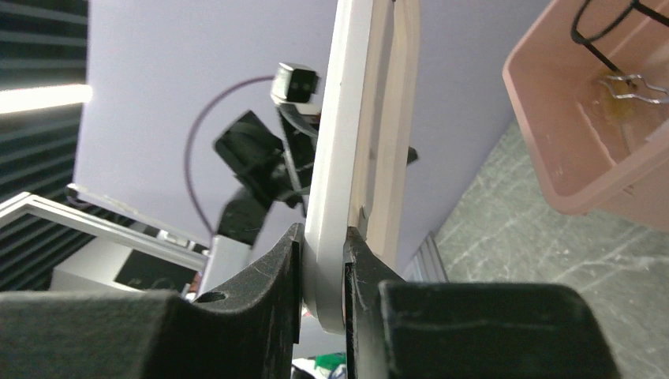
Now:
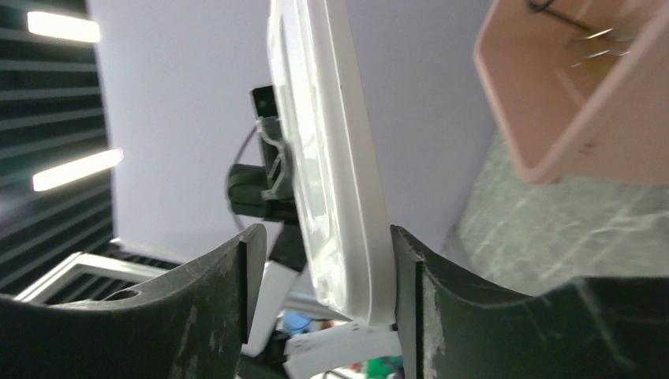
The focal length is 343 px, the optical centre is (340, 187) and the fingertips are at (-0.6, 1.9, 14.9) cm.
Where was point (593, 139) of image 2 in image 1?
[635, 182]
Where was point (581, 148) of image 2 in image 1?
[626, 187]
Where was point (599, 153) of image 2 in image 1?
[638, 195]
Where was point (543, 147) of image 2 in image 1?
[573, 178]
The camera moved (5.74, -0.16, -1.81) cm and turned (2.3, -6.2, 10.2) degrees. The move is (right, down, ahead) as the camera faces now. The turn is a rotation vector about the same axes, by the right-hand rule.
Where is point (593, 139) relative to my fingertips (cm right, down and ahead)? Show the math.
In image 1: (635, 182)
Lens distortion: small
Corrected for the turn = (635, 182) rotated by (-2.3, 6.2, -10.2) degrees = (700, 135)
Parallax in x = 700 − 593 = 107 px
Pixels from centre = 700 − 340 = 360 px
Depth = (focal length × move right − pixels from centre × move ahead) ÷ parallax = (343 × 5.74 − 360 × (-1.81)) ÷ 107 = (1968.82 − (-651.6)) ÷ 107 = 2620.42 ÷ 107 = 24.5 cm
Right of the camera ≈ 18.3 cm
Down from the camera ≈ -3.5 cm
From the fingertips = (right, down, depth) − fingertips = (18.3, -3.5, 24.5) − (-0.6, 1.9, 14.9) = (18.9, -5.4, 9.6) cm
If I closed now, would that point be between the fingertips? no
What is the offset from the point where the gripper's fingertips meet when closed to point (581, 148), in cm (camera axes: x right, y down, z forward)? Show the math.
In image 1: (626, 187)
Lens distortion: small
Corrected for the turn = (626, 187) rotated by (-2.3, 6.2, -10.2) degrees = (691, 142)
Parallax in x = 691 − 581 = 110 px
Pixels from centre = 691 − 340 = 351 px
Depth = (focal length × move right − pixels from centre × move ahead) ÷ parallax = (343 × 5.74 − 351 × (-1.81)) ÷ 110 = (1968.82 − (-635.31)) ÷ 110 = 2604.13 ÷ 110 = 23.7 cm
Right of the camera ≈ 16.9 cm
Down from the camera ≈ -2.8 cm
From the fingertips = (right, down, depth) − fingertips = (16.9, -2.8, 23.7) − (-0.6, 1.9, 14.9) = (17.5, -4.7, 8.8) cm
If I closed now, would that point be between the fingertips? no
